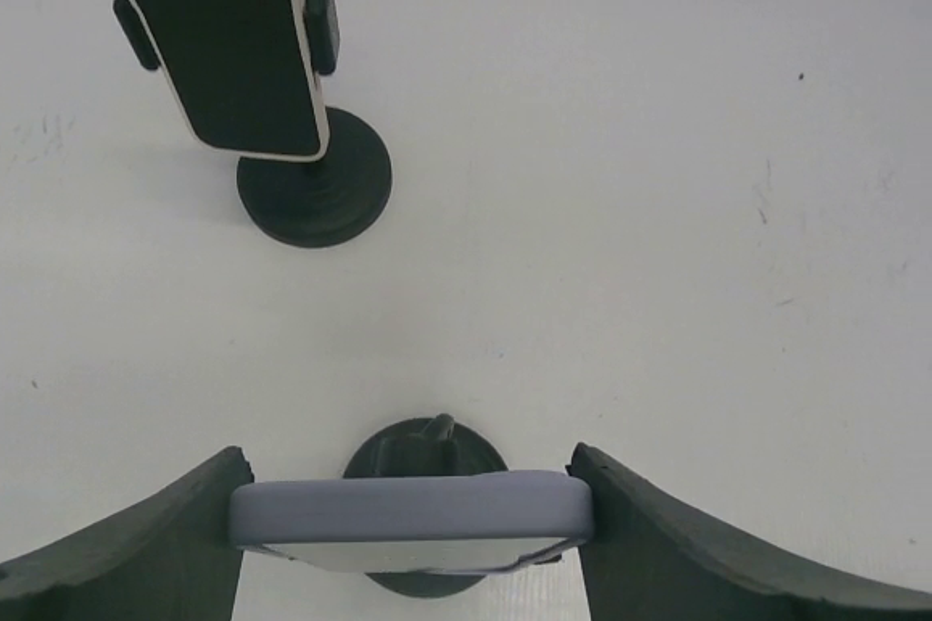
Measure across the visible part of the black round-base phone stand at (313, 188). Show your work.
Actual size ≈ 11.0 cm
Opposite edges: (255, 222), (385, 147)
Size in pixels = sqrt((385 - 255)^2 + (222 - 147)^2) = 150 px
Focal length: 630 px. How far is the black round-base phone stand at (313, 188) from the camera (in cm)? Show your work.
Distance = focal length * actual size / size in pixels = 630 * 11.0 / 150 = 46.2 cm
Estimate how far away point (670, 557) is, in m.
0.09
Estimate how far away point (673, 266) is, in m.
0.45
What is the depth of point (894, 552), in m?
0.40
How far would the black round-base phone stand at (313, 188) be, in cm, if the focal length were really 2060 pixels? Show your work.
Distance = focal length * actual size / size in pixels = 2060 * 11.0 / 150 = 151.1 cm
